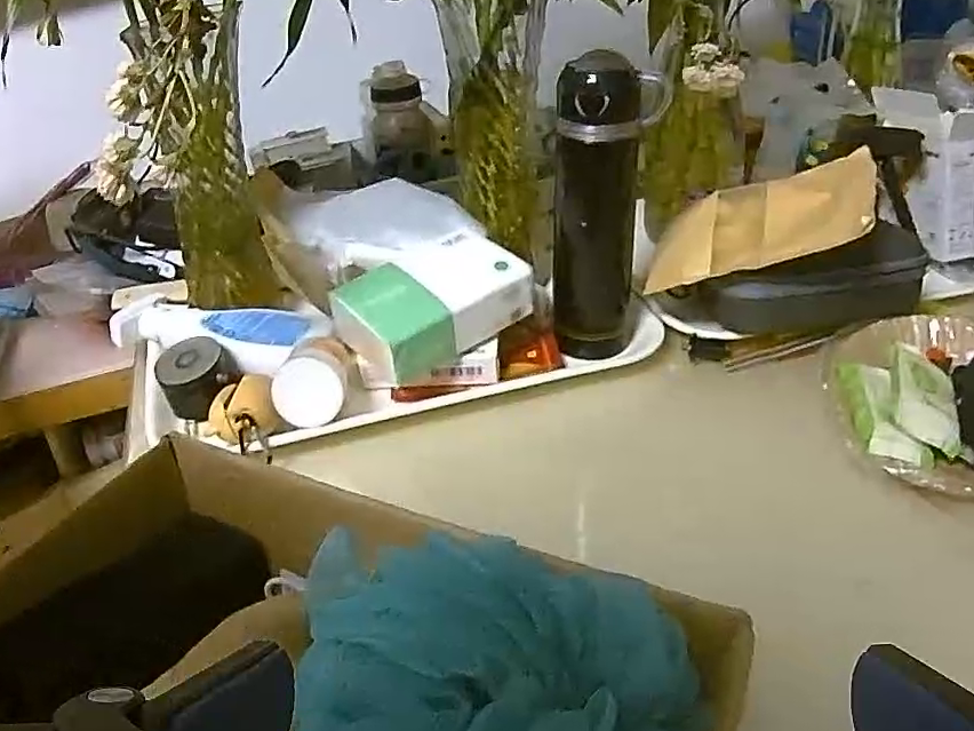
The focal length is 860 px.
**Do you know how wide the black flask at <597, 89> is? No need to be exact.**
about 6 centimetres

